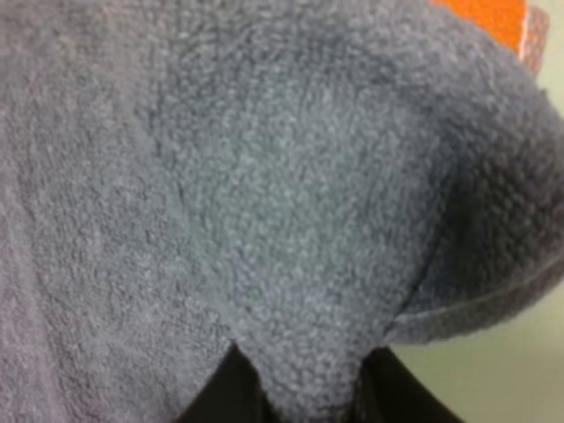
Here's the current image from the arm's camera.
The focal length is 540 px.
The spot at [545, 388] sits 3 inches from the camera.
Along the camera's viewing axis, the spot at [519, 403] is 4 inches out.
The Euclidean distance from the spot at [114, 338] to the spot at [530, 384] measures 3 inches.
